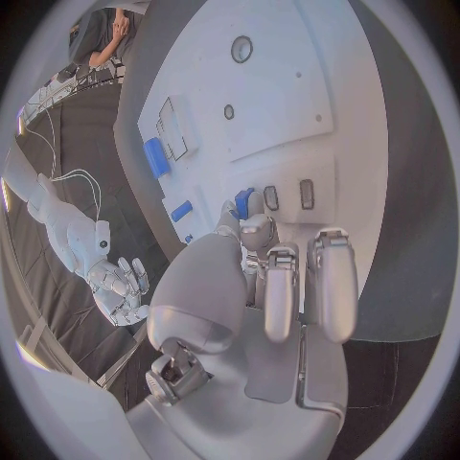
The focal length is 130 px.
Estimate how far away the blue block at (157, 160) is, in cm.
20.4
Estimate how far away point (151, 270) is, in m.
1.071
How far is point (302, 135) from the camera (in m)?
0.084
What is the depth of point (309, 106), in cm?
7.0
